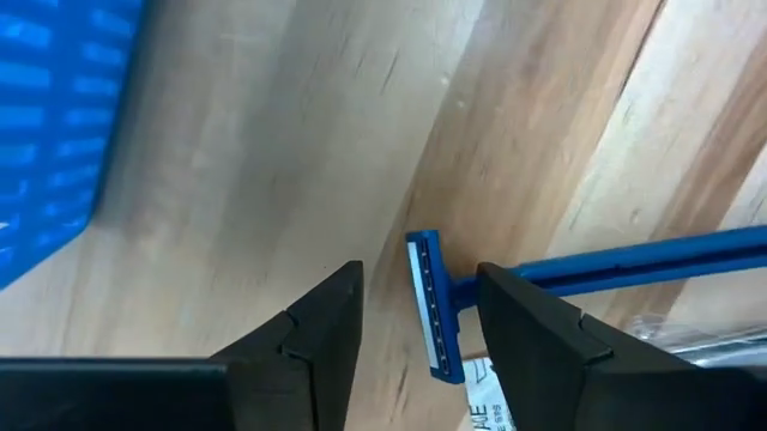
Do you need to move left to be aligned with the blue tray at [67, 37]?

Yes

